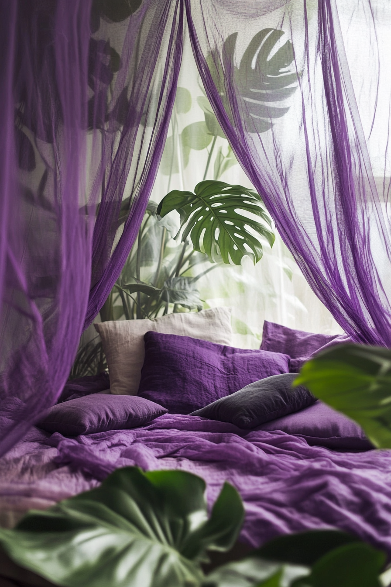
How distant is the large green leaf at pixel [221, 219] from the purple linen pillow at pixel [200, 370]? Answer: About 0.68 metres.
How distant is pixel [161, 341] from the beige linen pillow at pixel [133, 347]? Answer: About 0.15 metres.
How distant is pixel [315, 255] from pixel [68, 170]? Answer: About 0.83 metres.
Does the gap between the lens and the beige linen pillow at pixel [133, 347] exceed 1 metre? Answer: Yes.
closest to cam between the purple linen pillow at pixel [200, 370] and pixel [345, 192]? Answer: Pixel [345, 192].
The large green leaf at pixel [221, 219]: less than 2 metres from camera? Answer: No.
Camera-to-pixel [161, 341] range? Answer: About 2.86 metres.
